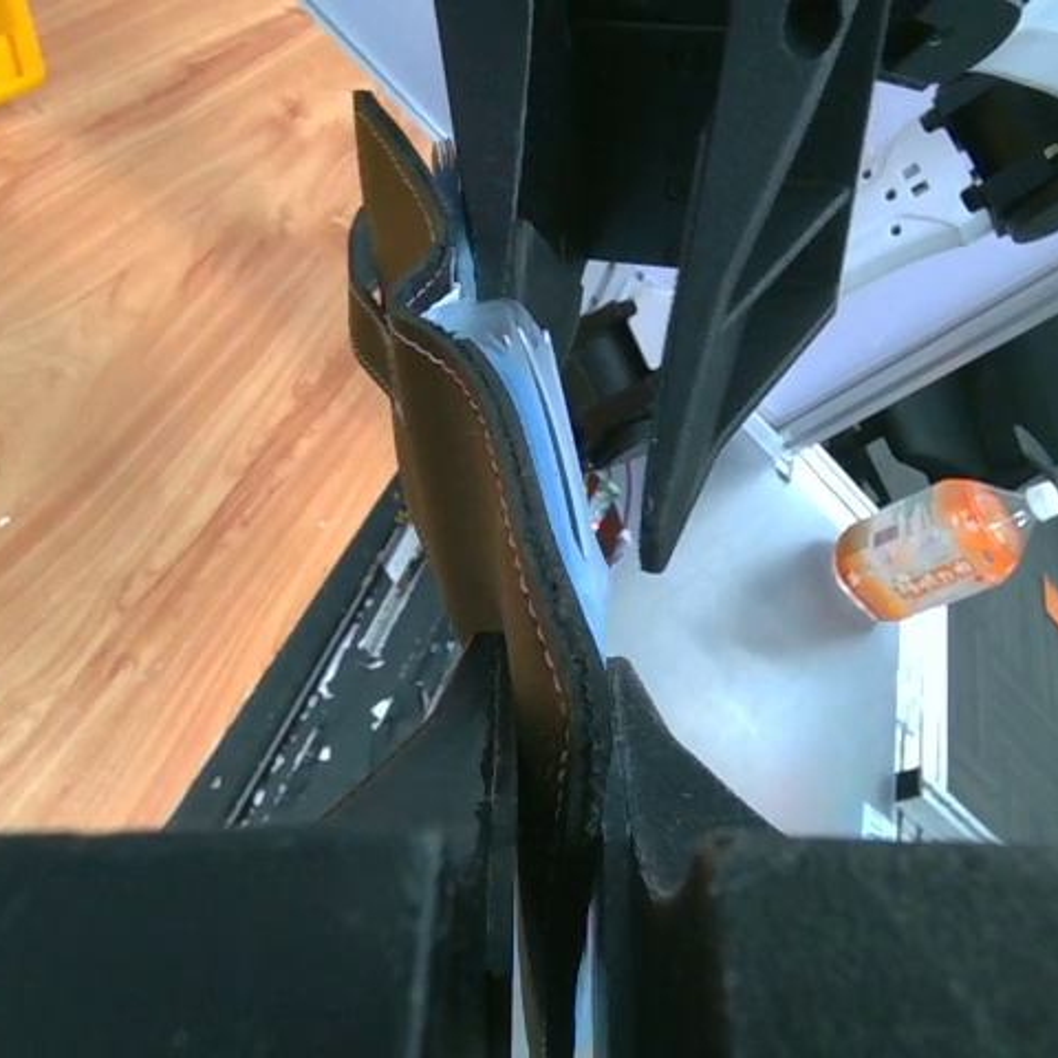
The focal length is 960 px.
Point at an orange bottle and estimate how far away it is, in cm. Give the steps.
Position in the image: (940, 545)
Edges: (928, 490), (974, 592)
Apparent size = sqrt((974 - 928)**2 + (592 - 490)**2) = 112 px
Actual size ~ 10.3 cm
Depth = focal length * actual size / apparent size = 960 * 10.3 / 112 = 88.3 cm
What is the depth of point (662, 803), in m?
0.08
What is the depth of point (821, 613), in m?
0.89
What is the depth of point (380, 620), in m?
0.55
